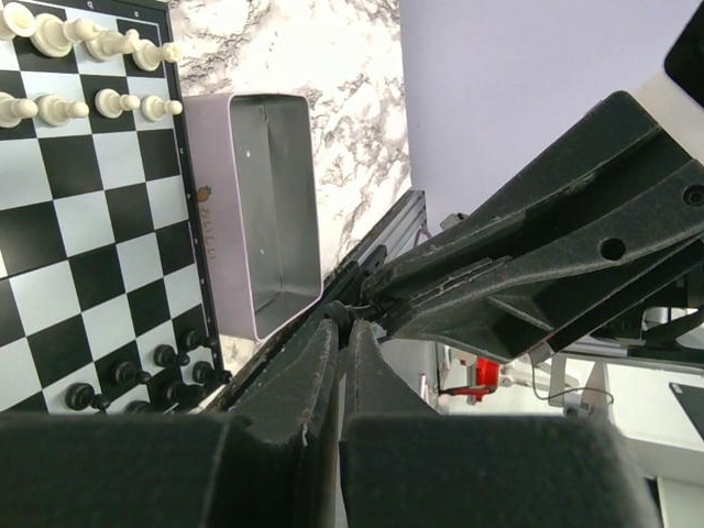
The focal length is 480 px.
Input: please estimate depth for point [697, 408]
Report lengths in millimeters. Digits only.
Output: 846
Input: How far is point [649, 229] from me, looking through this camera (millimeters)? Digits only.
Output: 155
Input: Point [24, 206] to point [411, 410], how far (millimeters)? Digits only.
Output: 246
